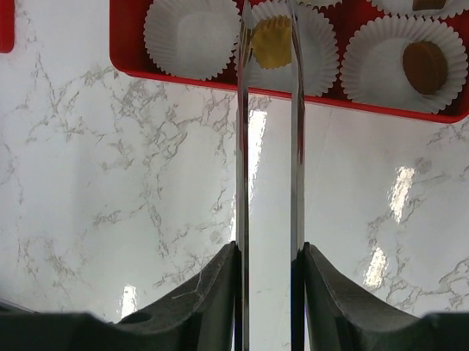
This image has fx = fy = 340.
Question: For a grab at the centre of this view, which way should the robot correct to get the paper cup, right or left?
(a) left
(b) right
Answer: b

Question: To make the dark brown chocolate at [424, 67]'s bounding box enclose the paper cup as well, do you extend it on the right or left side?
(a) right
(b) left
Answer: b

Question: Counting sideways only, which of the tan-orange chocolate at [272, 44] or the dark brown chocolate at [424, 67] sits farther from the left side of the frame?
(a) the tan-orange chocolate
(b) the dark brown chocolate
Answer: b

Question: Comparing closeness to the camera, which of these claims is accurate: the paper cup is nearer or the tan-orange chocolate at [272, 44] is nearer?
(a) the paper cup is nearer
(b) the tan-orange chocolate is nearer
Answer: b

